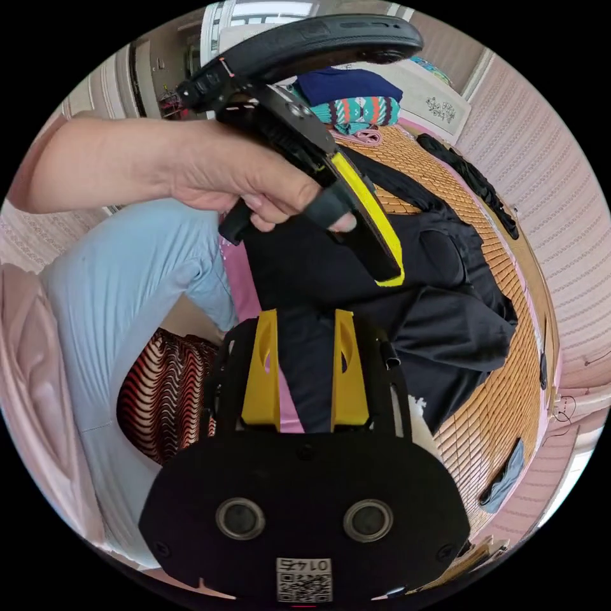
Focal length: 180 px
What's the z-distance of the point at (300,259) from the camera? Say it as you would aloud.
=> Twenty-seven centimetres.
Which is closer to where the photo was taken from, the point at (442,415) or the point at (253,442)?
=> The point at (253,442).
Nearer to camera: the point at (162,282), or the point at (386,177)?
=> The point at (162,282).
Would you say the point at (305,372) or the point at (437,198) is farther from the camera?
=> The point at (437,198).
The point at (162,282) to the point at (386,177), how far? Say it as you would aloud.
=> Fifty-seven centimetres.
